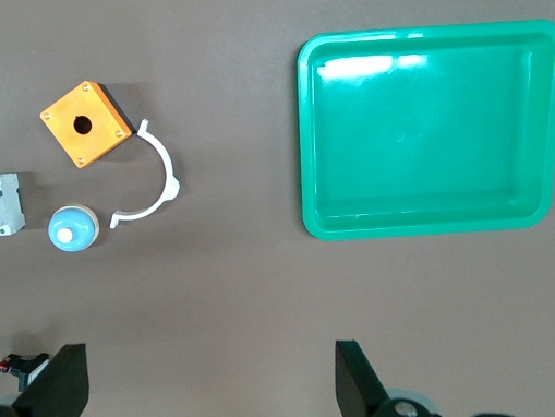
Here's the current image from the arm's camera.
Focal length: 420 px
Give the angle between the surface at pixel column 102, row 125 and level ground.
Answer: Roughly 2 deg.
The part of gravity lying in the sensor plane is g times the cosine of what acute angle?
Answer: Roughly 75 deg.
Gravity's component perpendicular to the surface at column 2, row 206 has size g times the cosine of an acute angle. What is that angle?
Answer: Roughly 87 deg.
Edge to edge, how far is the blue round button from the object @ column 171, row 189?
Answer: Roughly 0.016 m.
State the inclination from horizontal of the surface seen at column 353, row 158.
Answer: Roughly 0 deg.
